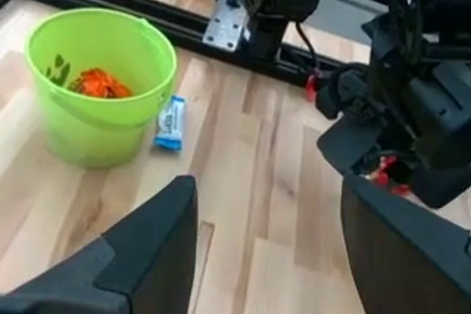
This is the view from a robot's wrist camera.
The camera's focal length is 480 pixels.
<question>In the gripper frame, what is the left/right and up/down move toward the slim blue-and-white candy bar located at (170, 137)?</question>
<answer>Left 7.8 centimeters, then down 16.0 centimeters.</answer>
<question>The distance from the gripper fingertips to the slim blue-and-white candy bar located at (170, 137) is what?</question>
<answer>Roughly 44.6 centimeters.</answer>
